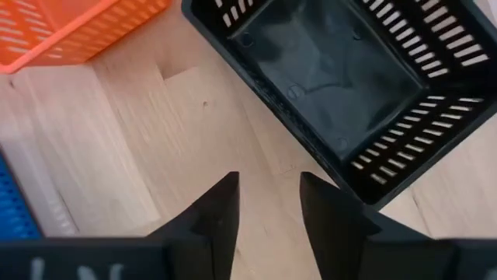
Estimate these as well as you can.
Left/right direction to push the orange basket at (52, 43) to the black basket at (370, 72): right.
Horizontal move in the image needed to bring the black basket at (370, 72) to the blue basket at (18, 225): left.
The answer for where the blue basket at (18, 225) is vertically in the image relative to the orange basket at (52, 43) is down.
The way the black basket at (370, 72) must go, vertically in the frame, to land at the blue basket at (18, 225) is down.
